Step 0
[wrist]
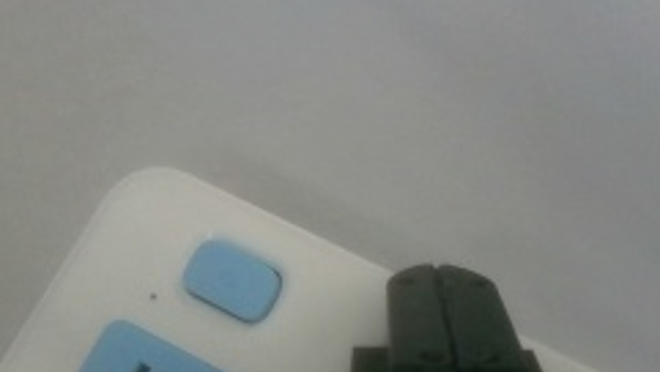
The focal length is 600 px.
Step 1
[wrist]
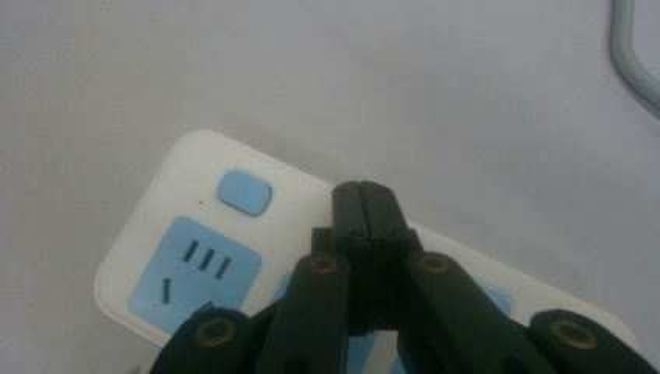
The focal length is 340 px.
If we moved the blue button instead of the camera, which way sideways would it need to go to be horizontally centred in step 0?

right

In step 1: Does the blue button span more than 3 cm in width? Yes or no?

No

